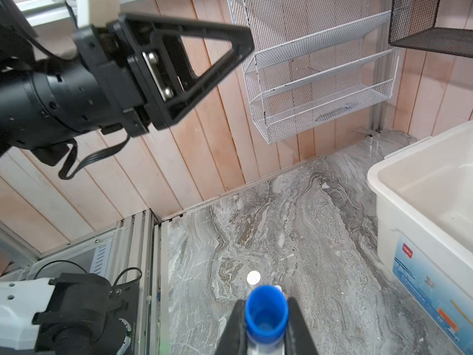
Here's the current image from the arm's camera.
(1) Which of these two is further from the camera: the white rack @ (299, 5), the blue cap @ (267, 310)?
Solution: Probably the white rack.
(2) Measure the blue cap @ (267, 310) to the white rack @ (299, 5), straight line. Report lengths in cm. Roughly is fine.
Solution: approx 59 cm
